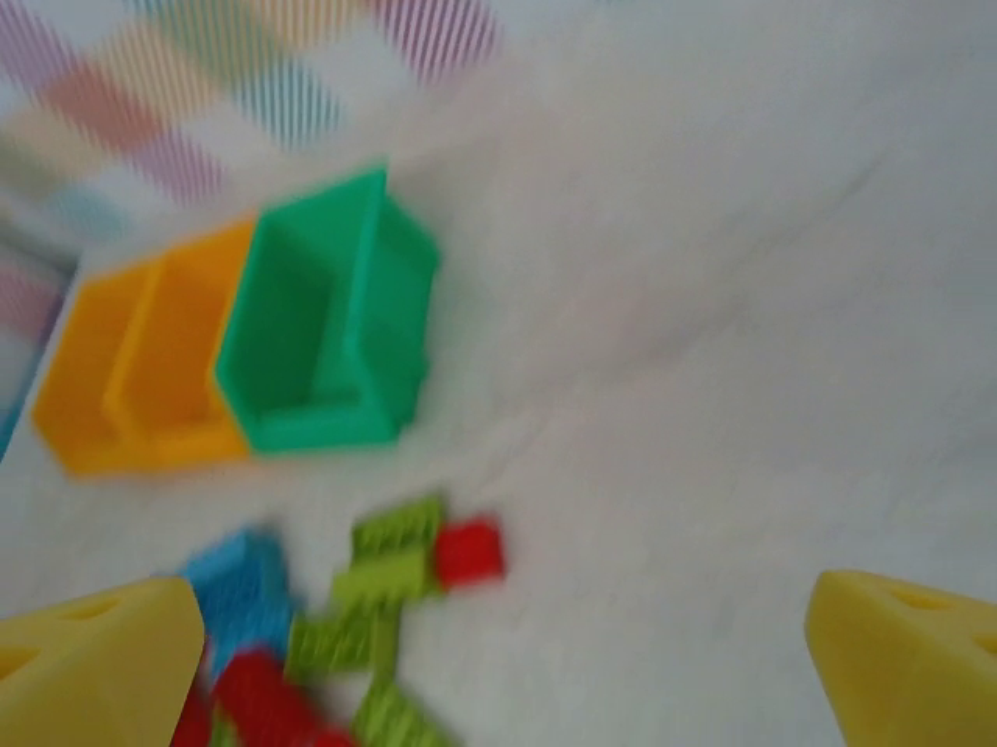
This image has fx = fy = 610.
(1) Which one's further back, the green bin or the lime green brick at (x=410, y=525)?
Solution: green bin
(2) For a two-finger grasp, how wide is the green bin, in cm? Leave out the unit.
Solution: 13.4
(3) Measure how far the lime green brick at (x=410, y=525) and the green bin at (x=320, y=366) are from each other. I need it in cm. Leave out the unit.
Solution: 17.4
